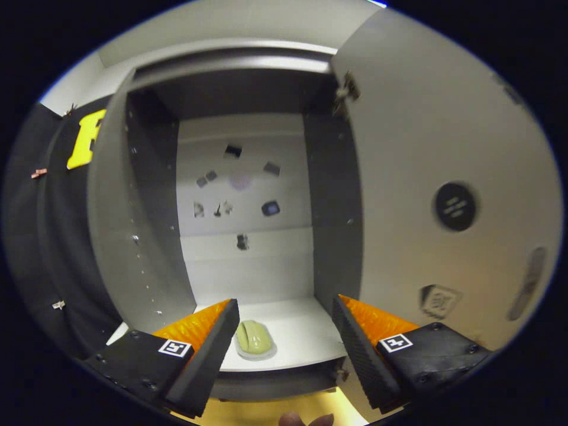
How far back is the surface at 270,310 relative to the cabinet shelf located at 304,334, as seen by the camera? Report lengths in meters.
0.12
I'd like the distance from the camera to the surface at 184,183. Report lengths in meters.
0.47
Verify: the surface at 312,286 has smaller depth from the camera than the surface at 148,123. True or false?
false
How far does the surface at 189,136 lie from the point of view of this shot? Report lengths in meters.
0.46
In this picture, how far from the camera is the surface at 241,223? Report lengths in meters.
0.50
